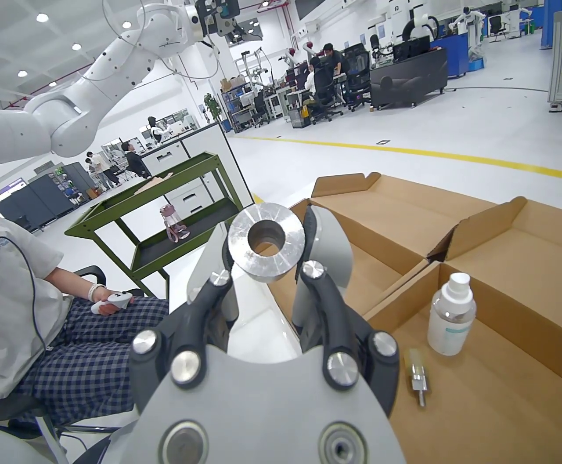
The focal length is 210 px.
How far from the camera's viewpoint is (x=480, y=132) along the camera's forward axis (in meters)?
1.771

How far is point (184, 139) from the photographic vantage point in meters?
1.862

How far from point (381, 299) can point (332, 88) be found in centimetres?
490.4

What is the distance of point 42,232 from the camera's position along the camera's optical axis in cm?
472.8

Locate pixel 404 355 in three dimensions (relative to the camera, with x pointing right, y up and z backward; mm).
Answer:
(176, -174, -263)

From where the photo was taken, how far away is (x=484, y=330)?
0.242 metres

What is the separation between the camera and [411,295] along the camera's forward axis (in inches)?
10.88

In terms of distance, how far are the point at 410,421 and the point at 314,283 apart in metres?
0.273

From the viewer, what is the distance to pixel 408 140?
2.149 meters

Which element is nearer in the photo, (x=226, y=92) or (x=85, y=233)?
(x=85, y=233)

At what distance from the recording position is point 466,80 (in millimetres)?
3306

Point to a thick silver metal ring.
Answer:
[265,240]

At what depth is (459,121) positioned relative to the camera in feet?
6.905

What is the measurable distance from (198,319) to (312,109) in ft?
16.691

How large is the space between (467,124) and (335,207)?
2604 mm

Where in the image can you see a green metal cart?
(196,229)

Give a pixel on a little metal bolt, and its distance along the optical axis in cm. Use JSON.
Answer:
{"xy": [416, 381], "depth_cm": 22.3}

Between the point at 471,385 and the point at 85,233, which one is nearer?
the point at 471,385

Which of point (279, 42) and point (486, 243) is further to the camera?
point (279, 42)

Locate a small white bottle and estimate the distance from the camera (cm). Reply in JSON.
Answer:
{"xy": [451, 319], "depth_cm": 19.8}

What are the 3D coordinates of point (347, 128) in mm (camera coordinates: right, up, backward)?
(1219, 1541, -3319)
